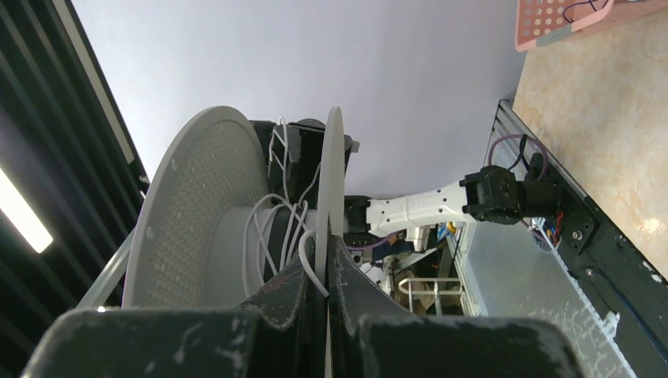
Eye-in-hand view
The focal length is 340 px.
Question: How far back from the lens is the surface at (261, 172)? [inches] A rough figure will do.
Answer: Roughly 10 in from the viewpoint.

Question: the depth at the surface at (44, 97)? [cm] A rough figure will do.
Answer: It's about 181 cm away.

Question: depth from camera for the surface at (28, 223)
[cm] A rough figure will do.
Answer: I'd say 171 cm.

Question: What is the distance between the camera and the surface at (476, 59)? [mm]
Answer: Maybe 732 mm.

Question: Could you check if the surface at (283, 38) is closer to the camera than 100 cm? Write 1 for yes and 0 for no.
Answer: 1

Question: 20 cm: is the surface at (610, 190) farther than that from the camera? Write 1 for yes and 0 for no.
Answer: 1

